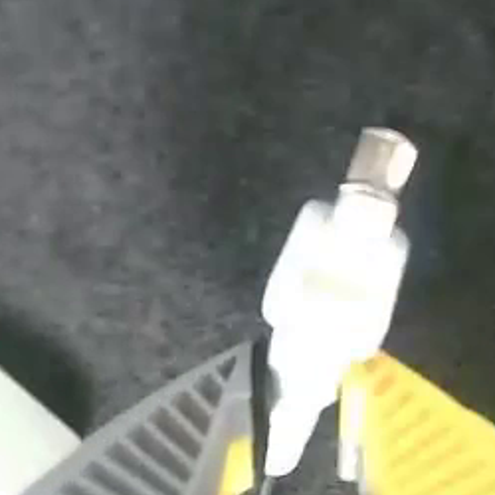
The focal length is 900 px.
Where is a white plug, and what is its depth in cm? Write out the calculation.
Position in the image: (335, 282)
Opposite edges: (267, 282), (389, 323)
Apparent span = √((389 − 267)² + (323 − 282)²) = 129 px
Physical span ≈ 1.6 cm
Depth = focal length × physical span ÷ apparent span = 900 × 1.6 ÷ 129 = 11.2 cm
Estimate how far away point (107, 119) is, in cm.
10.8
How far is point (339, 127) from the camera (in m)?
0.109
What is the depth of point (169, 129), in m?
0.109
